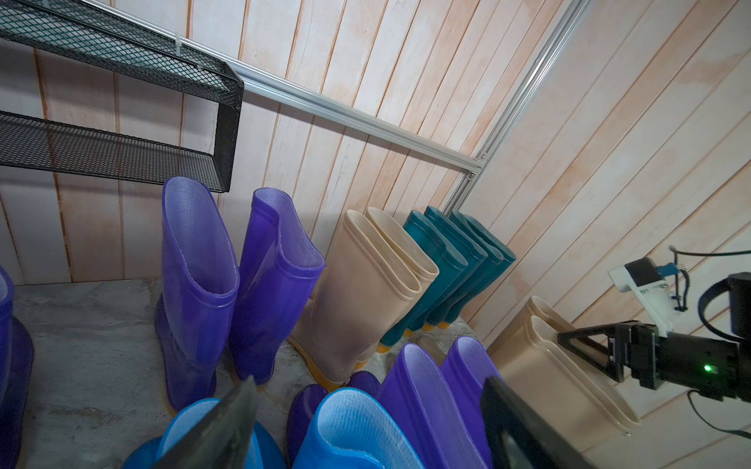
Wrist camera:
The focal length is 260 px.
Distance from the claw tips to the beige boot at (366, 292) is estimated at 10 in.
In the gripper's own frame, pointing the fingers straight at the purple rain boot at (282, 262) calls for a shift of 3 in left and 2 in down.
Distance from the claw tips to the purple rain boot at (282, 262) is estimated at 8 in.
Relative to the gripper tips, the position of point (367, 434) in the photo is lower.
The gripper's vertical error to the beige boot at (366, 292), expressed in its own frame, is 5 in down.
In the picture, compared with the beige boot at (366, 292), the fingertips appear lower.
